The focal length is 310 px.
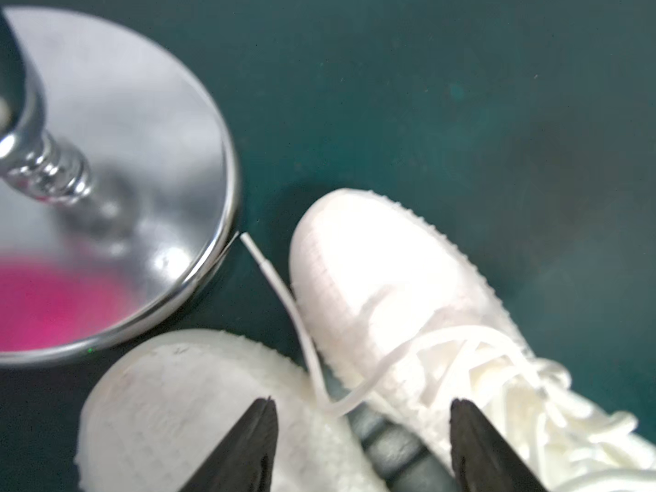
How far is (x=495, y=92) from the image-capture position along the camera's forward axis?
0.718 ft

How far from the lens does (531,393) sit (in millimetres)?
118

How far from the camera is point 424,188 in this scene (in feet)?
0.63

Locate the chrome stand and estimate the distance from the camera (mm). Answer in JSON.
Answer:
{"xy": [140, 142], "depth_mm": 146}

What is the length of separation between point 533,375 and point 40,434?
0.20 meters

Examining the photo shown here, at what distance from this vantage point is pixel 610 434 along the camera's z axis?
106 mm

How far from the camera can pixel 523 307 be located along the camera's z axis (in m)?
0.19

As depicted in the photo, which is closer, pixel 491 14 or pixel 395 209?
pixel 395 209

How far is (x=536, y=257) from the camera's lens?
0.662ft

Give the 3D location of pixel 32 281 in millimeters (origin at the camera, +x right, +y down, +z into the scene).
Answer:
(-110, 12, 130)

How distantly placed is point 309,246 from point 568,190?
21.1 centimetres

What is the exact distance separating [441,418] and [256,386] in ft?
0.24

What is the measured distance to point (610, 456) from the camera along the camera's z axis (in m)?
0.11

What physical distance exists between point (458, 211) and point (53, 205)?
0.666ft

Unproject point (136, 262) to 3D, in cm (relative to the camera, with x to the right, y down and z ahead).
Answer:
(-7.8, 0.6, 13.8)

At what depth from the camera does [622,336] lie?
8.09 inches

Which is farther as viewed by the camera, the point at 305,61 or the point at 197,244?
the point at 305,61

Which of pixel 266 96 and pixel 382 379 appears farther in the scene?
pixel 266 96
